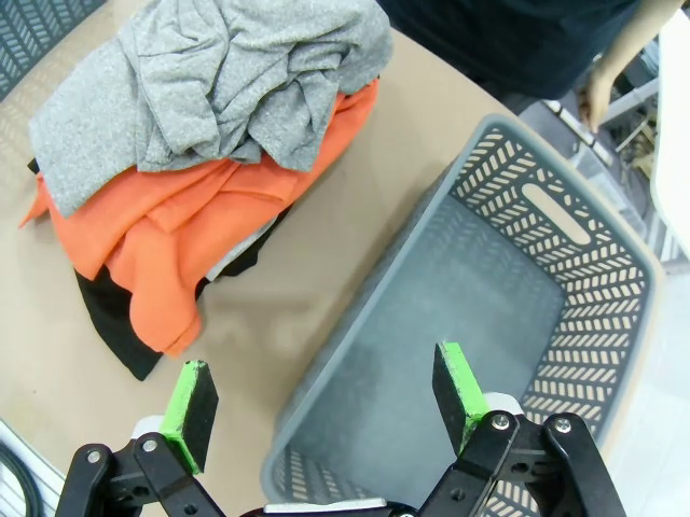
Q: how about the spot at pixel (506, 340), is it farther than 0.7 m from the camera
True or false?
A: False.
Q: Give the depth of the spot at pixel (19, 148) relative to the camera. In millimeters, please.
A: That's 294 mm.
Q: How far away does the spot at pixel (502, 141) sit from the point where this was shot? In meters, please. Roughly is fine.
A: That's 0.28 m.
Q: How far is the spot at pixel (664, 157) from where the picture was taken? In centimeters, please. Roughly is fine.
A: About 52 cm from the camera.
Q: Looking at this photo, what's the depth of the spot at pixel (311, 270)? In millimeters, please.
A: Somewhere near 342 mm.
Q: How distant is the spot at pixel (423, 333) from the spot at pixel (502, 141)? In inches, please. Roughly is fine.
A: About 7 in apart.
